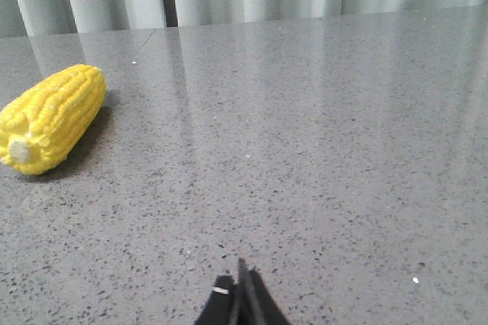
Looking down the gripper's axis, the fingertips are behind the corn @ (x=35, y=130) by 17.2 centimeters.
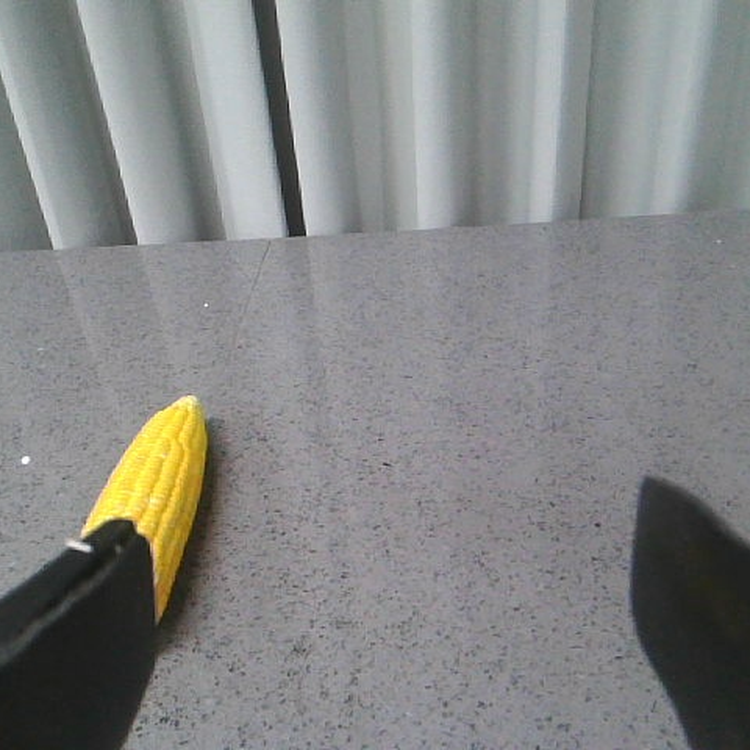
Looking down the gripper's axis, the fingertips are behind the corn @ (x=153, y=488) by 24.5 centimeters.
